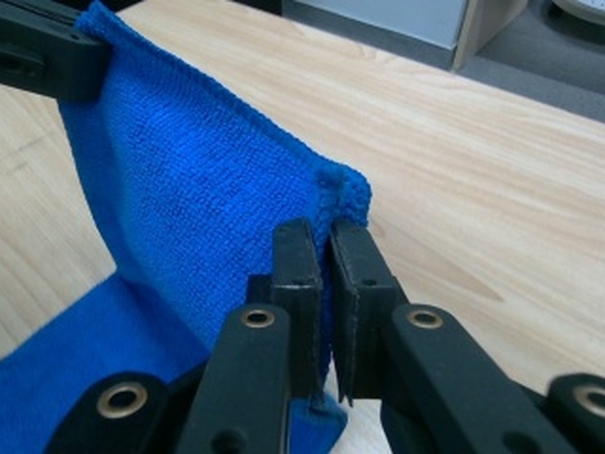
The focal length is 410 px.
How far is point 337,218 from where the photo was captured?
0.10 metres

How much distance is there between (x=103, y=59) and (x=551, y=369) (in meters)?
0.23

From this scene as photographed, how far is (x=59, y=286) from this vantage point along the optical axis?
0.23 m

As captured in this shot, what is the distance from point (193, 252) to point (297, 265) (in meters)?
0.04

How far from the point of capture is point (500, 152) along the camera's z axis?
29.5 cm

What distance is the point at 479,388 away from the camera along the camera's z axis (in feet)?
0.17

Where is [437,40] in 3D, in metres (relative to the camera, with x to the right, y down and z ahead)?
(0.454, -0.629, 1.402)

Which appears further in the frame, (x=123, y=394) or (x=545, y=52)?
(x=545, y=52)

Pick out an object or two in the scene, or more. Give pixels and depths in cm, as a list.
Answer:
- towel [195, 180]: 11.5 cm

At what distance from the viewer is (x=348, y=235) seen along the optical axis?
94mm

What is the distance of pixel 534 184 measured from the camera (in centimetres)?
27.5

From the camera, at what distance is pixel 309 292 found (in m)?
0.07

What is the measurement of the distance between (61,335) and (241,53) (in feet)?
0.98

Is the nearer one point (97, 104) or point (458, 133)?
point (97, 104)

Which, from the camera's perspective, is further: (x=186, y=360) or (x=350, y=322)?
(x=186, y=360)

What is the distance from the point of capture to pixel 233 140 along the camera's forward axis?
0.374ft

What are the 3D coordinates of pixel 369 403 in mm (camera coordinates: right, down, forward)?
(30, 81, 189)
